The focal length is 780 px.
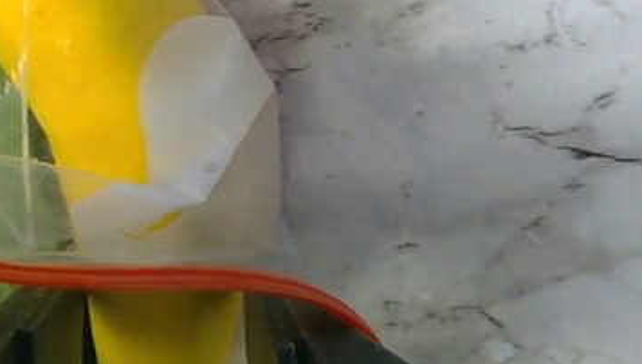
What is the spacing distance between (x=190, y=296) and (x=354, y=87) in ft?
0.180

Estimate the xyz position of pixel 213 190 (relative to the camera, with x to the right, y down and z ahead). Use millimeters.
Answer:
(-18, 1, 125)

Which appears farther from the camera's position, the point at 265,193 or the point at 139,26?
the point at 265,193

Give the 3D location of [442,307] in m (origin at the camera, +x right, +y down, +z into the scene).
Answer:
(0.024, 0.026, 0.167)

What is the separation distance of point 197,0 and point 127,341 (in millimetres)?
62

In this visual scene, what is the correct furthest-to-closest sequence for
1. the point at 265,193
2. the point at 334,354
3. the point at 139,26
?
the point at 265,193 > the point at 139,26 > the point at 334,354

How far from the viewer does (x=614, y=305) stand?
0.500ft

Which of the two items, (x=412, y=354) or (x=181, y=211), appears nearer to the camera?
(x=181, y=211)

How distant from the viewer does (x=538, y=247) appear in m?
0.155

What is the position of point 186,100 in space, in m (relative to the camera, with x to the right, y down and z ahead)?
(-0.022, -0.013, 0.124)

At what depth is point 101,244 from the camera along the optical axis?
0.398 feet

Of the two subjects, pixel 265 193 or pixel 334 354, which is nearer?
pixel 334 354

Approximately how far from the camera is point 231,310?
14.8 centimetres

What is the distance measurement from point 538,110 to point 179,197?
67 millimetres

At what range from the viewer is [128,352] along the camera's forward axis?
0.458 ft

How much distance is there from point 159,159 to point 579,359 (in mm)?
91

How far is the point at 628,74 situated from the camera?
0.458ft

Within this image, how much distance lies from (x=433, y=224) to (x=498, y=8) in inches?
1.73

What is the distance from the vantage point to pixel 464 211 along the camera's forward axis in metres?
0.159

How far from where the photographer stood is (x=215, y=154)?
0.125 metres

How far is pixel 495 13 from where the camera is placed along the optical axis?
0.477 ft

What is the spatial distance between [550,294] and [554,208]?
1.7cm

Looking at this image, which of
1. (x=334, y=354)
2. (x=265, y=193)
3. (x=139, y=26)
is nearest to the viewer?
(x=334, y=354)
